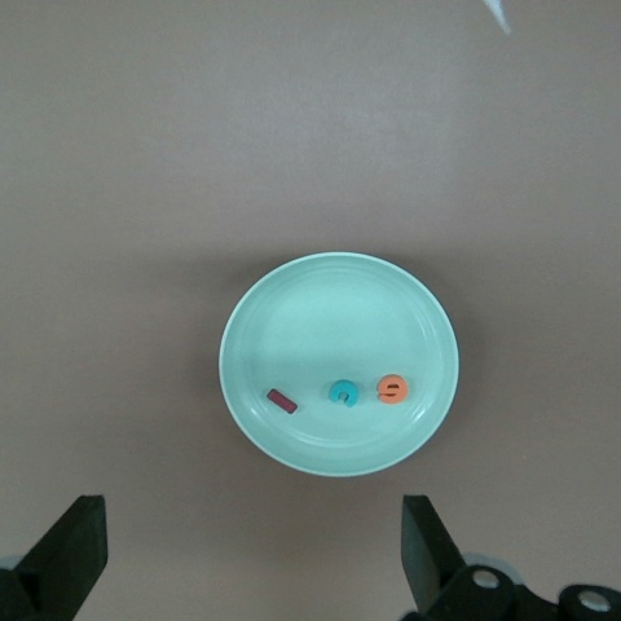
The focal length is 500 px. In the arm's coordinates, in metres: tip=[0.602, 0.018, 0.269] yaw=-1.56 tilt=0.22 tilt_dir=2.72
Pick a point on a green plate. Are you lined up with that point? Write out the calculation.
Green plate: pixel (330, 317)
Going straight down, the gripper lands at: (303, 299)
Error right in the picture ~ 0.022 m
Error up in the picture ~ -0.016 m
Picture right, in the arm's axes = (cos(yaw), sin(yaw)) = (cos(-1.56), sin(-1.56)) = (0.011, -1.000)
Picture up, in the arm's axes = (-sin(yaw), cos(yaw)) = (1.000, 0.011)
Move = error right * picture right + error up * picture up = 0.022 * (0.011, -1.000) + (-0.016) * (1.000, 0.011) = (-0.016, -0.022) m
Target = tip + move = (0.602, 0.018) + (-0.016, -0.022) = (0.586, -0.004) m
Length of the move = sqrt((-0.016)**2 + (-0.022)**2) = 0.027 m
Lined up (within 0.02 m)? 0.027 >= 0.02, so no
